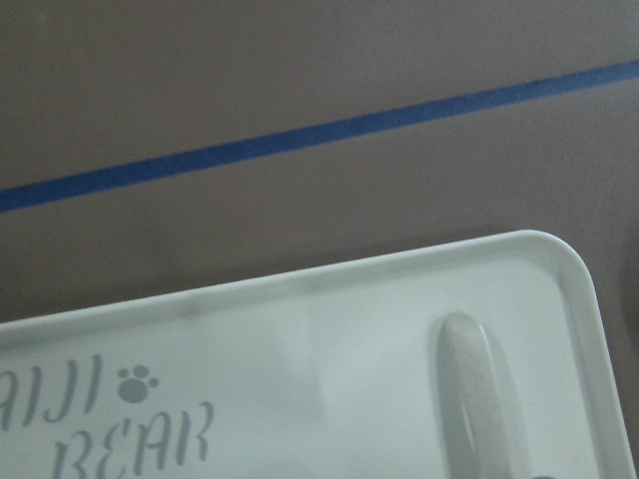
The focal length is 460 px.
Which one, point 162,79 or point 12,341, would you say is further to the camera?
point 162,79

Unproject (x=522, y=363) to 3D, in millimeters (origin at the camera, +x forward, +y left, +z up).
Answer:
(226, -99, -59)

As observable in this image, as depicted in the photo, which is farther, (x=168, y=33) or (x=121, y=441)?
(x=168, y=33)

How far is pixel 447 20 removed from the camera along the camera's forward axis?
24.6 centimetres

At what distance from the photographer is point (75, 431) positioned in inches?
7.49

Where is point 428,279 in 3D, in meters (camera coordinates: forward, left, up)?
(0.223, -0.052, -0.018)

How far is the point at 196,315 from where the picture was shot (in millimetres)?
204

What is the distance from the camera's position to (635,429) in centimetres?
23.4

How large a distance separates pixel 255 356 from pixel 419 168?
0.396ft

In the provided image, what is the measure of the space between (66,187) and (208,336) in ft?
0.298

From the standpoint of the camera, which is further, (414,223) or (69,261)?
(414,223)

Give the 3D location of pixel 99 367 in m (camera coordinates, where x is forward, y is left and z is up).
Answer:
(0.195, 0.093, -0.053)

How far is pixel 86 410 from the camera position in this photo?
0.192 meters

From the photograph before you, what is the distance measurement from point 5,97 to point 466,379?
246 millimetres

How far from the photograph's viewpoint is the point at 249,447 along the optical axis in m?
0.200

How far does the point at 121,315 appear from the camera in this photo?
0.198 meters

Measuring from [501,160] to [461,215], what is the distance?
3.8 centimetres

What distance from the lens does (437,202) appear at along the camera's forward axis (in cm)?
23.1

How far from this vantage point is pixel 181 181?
213 millimetres

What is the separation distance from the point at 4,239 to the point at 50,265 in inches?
0.86

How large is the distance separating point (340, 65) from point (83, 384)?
7.41 inches
